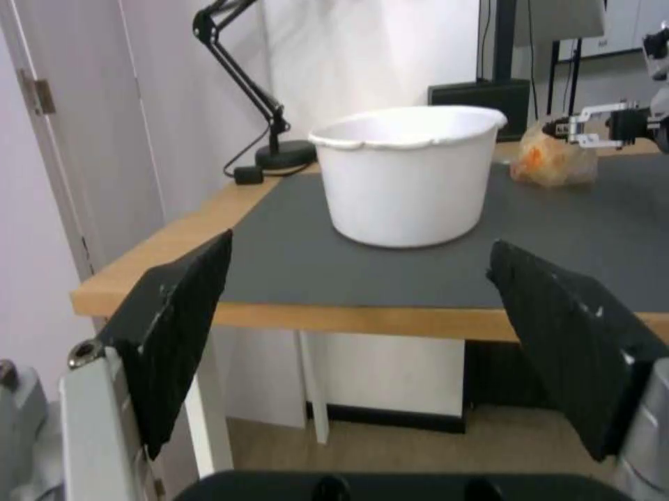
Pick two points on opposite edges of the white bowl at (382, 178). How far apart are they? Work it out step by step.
Physical span ≈ 18.8 cm
Edges: (324, 183), (488, 171)
Span in pixels = √((488 − 324)² + (183 − 171)²) = 164 px
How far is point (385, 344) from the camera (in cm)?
113.1
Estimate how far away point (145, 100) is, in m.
1.019
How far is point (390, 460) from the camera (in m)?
1.117
